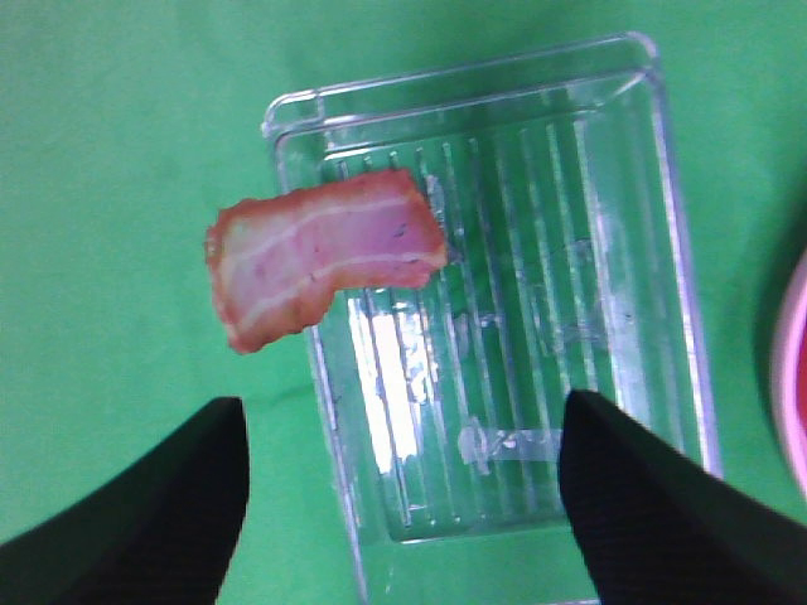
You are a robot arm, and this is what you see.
Would you say the pink plate near 788,372 is less than 10 cm from the gripper's fingertips? Yes or no? Answer: no
